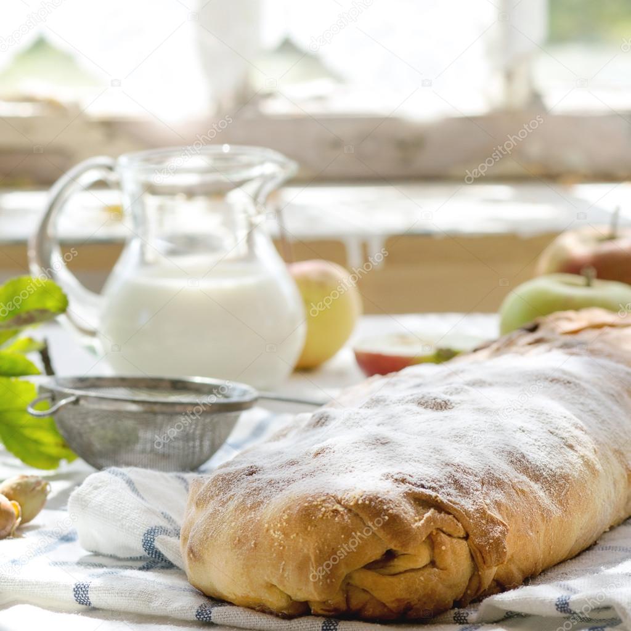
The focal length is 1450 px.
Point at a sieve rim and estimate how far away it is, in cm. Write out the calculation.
Location: (156, 382)
Edges: (40, 386), (258, 397)
Size in pixels = √((258 - 40)² + (397 - 386)²) = 218 px
Actual size ≈ 11.4 cm
Distance from the camera = focal length · actual size / size in pixels = 1450 · 11.4 / 218 = 75.8 cm
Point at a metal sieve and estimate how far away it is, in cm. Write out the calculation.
Location: (145, 417)
Edges: (29, 412), (317, 402)
Size in pixels = √((317 - 29)² + (412 - 402)²) = 288 px
Actual size ≈ 14.8 cm
Distance from the camera = focal length · actual size / size in pixels = 1450 · 14.8 / 288 = 74.5 cm
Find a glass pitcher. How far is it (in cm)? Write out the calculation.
Location: (186, 266)
Edges: (101, 158), (277, 384)
Size in pixels = √((277 - 101)² + (384 - 158)²) = 286 px
Actual size ≈ 17.1 cm
Distance from the camera = focal length · actual size / size in pixels = 1450 · 17.1 / 286 = 86.7 cm
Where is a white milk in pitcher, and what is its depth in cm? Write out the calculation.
Location: (204, 324)
Edges: (101, 320), (304, 328)
Size in pixels = √((304 - 101)² + (328 - 320)²) = 203 px
Actual size ≈ 12.1 cm
Distance from the camera = focal length · actual size / size in pixels = 1450 · 12.1 / 203 = 86.4 cm
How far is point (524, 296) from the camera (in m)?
0.918
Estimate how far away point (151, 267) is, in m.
0.875
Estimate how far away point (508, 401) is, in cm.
66.8
